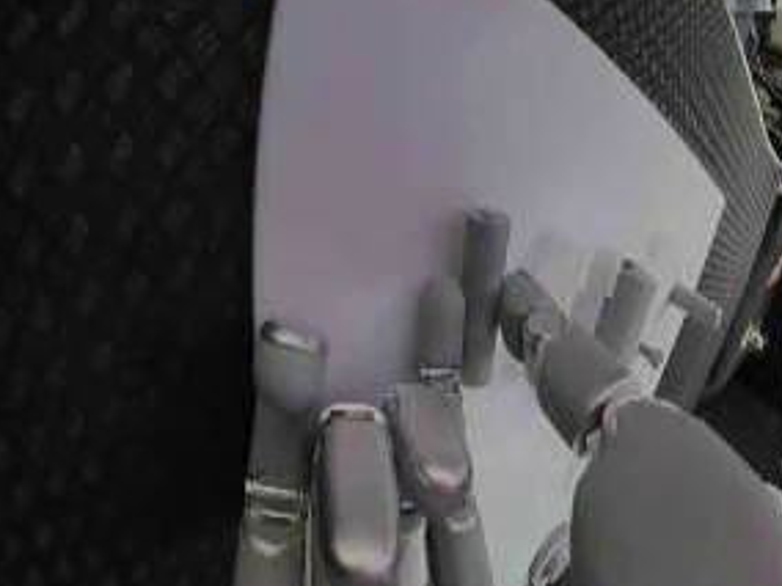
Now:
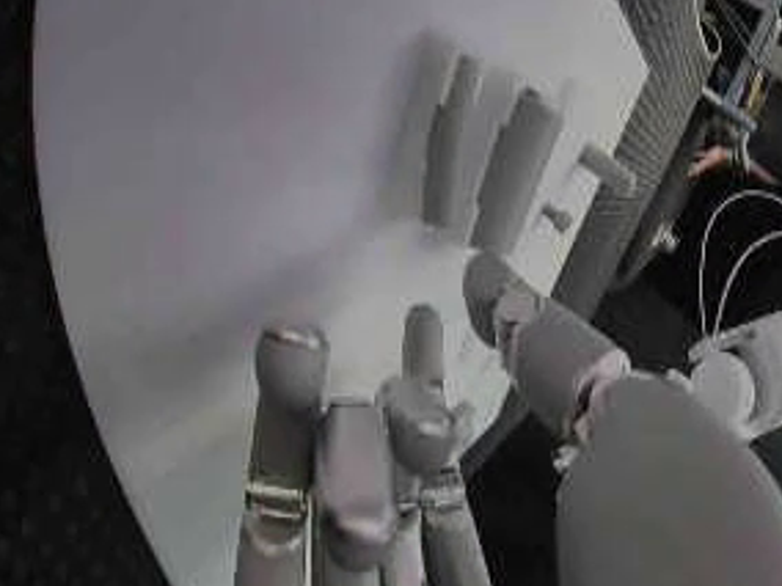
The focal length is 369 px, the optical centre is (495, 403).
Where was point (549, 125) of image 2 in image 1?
[644, 289]
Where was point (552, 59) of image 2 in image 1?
[641, 223]
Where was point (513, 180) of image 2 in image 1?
[615, 344]
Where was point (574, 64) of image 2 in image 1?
[659, 221]
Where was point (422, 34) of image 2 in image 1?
[538, 232]
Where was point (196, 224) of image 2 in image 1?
[367, 396]
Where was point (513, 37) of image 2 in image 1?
[609, 215]
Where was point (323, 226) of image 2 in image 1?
[461, 394]
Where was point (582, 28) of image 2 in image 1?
[664, 188]
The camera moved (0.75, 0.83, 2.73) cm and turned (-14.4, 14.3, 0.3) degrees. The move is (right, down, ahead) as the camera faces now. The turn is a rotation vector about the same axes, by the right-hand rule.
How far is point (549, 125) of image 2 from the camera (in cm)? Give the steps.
Match in image 1: (644, 289)
Lens distortion: too large to triangulate
Estimated depth ≈ 13.7 cm
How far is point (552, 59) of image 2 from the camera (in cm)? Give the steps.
Match in image 1: (641, 223)
Lens distortion: too large to triangulate
Estimated depth ≈ 15.8 cm
